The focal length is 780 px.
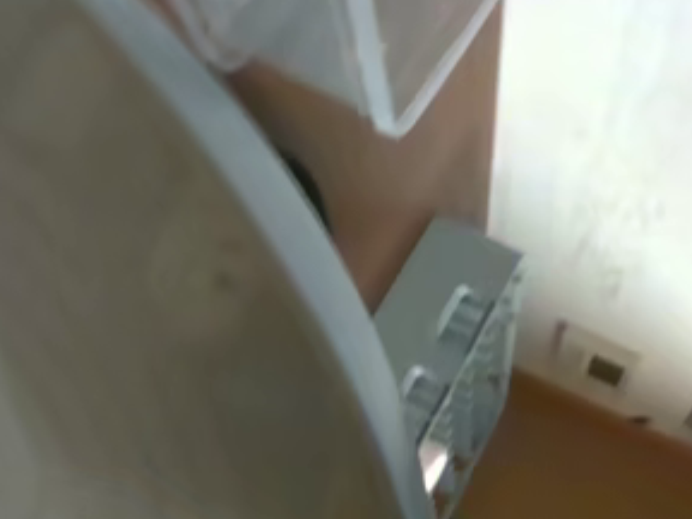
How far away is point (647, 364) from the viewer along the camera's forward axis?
1099mm

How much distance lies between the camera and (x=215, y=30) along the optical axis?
1.185 feet

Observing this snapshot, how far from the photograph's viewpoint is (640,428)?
124.2cm

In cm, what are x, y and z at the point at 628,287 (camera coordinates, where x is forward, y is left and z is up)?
(97.2, -36.5, -3.6)

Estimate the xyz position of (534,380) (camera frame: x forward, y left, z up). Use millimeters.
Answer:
(1290, -321, -206)

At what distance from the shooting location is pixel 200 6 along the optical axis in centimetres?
34.8

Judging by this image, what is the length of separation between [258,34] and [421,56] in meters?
0.074

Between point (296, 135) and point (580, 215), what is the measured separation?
52.2 cm

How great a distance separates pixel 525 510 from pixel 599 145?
65.6cm

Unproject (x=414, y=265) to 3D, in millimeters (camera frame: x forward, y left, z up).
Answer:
(777, -70, -7)

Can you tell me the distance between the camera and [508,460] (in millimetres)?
1235

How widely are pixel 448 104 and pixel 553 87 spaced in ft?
0.468

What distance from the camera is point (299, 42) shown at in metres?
0.335

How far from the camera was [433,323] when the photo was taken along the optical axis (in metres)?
0.749

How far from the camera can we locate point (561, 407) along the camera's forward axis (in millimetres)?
1269

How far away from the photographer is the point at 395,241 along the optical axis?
0.725 meters

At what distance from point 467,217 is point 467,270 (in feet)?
0.507

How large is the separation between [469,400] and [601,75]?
399mm
